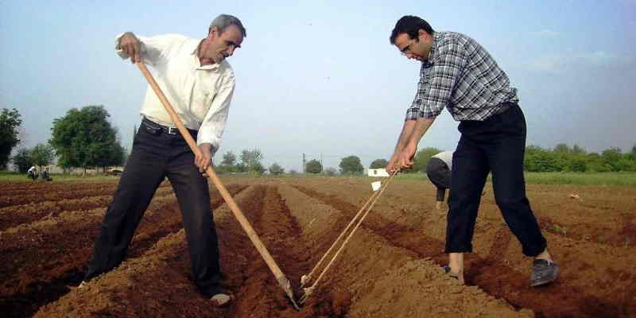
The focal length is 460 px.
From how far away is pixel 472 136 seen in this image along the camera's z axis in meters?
3.44

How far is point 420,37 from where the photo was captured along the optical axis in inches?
127

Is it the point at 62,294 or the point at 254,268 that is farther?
the point at 254,268

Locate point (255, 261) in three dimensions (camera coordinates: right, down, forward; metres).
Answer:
(-0.76, 1.25, 5.65)

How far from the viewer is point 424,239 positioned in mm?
6172

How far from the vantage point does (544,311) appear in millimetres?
3088

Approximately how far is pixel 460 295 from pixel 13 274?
4.60 metres

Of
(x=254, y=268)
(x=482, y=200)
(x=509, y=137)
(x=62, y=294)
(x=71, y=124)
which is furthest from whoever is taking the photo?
(x=71, y=124)

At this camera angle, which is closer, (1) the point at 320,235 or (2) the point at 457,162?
(2) the point at 457,162

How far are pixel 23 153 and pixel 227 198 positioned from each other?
81970 millimetres

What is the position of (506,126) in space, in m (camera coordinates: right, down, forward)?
(1.31, -0.22, 3.22)

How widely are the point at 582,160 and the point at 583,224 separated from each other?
1727 inches

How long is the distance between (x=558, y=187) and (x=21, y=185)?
2516 cm

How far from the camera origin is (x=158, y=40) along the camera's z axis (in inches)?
145

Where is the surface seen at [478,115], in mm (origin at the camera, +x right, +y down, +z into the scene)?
(1143, -308, 3299)

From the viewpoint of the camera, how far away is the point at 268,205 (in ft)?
48.2

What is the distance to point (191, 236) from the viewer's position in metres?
3.63

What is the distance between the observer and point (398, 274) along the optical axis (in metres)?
3.97

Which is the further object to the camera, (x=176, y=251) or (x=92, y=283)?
(x=176, y=251)

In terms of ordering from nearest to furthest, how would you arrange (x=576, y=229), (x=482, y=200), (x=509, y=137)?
(x=509, y=137) < (x=576, y=229) < (x=482, y=200)

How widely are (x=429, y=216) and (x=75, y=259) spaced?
17.5ft

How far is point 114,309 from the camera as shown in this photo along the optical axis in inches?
116

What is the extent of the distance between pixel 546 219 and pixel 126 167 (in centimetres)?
670
